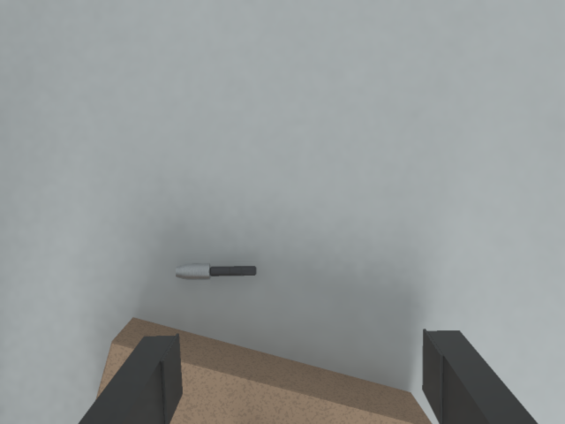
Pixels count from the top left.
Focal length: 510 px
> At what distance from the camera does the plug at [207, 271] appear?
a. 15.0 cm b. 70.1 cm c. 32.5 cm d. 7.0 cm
c
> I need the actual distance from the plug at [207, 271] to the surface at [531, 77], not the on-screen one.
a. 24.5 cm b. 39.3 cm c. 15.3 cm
a
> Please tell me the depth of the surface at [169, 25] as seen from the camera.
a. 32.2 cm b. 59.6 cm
a
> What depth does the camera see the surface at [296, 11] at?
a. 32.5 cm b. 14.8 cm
a
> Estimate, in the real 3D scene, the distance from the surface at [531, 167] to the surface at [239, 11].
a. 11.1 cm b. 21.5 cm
b
